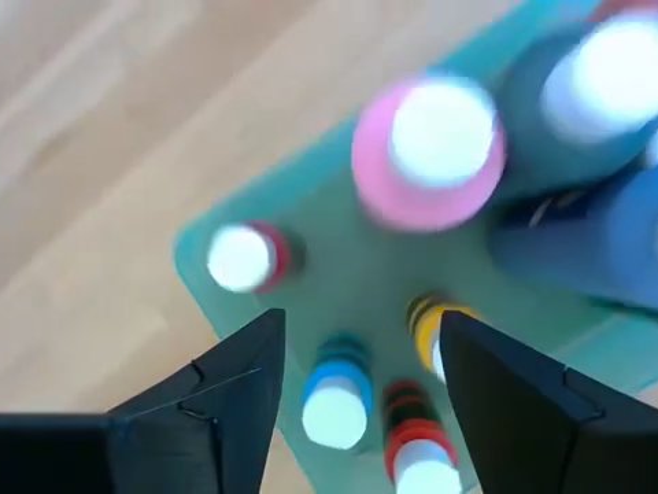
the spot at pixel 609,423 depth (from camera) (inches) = 2.2
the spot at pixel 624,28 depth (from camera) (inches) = 4.6
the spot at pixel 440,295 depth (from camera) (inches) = 11.1
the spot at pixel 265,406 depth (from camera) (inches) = 3.3
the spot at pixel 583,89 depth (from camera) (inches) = 4.6
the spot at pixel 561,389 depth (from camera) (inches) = 2.6
